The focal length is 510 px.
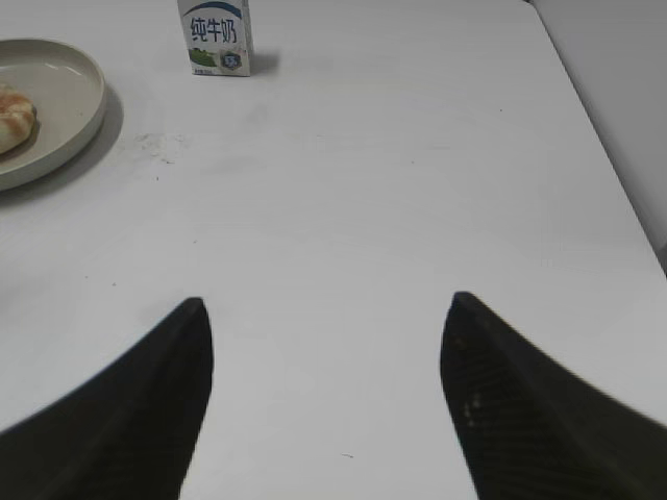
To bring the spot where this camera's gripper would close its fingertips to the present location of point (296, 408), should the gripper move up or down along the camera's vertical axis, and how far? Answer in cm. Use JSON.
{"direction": "down", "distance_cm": 8.9}

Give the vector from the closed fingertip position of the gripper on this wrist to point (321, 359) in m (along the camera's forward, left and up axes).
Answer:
(0.228, 0.009, -0.062)

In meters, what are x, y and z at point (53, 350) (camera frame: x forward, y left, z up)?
(0.365, 0.200, -0.085)

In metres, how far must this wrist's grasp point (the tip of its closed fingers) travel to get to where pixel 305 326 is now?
0.25

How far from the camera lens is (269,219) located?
0.42 m

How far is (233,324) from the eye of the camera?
369 millimetres

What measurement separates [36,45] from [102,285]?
0.30m

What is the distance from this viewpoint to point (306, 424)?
0.32 metres

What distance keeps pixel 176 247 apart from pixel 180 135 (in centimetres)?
13.3

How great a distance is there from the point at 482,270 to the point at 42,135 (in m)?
0.41

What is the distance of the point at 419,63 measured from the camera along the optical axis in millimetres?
546

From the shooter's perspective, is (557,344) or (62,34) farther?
(62,34)

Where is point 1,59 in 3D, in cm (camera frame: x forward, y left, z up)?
(53.3, 34.6, 17.8)

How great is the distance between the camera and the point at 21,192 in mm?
457

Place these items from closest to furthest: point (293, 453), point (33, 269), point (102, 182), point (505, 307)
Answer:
1. point (293, 453)
2. point (505, 307)
3. point (33, 269)
4. point (102, 182)

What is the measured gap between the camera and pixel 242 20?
495 mm

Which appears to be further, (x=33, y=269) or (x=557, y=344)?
(x=33, y=269)

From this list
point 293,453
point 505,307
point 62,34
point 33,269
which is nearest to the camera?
point 293,453

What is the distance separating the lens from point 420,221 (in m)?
0.41

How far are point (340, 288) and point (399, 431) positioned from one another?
10.9 cm

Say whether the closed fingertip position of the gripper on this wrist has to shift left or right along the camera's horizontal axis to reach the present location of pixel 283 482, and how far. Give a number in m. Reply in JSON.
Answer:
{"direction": "left", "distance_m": 0.030}

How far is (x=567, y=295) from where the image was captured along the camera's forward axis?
36.4 cm

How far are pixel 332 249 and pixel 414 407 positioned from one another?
135mm

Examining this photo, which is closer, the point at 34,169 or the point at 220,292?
the point at 220,292

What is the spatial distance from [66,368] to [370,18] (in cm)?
48.0

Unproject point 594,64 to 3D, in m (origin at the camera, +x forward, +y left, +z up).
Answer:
(0.499, -0.250, 0.162)

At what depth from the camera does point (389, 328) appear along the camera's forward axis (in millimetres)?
358
